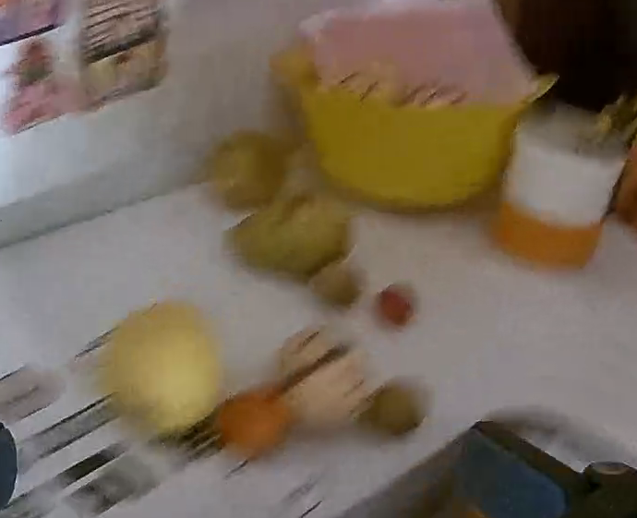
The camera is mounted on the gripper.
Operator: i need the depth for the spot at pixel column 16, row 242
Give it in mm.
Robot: 419 millimeters.
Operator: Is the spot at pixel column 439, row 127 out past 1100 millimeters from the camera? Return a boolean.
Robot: False
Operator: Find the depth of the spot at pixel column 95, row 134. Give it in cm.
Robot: I'd estimate 42.9 centimeters.
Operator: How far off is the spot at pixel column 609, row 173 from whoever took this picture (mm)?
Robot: 439 millimeters, roughly.
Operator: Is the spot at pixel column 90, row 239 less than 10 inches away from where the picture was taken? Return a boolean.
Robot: False
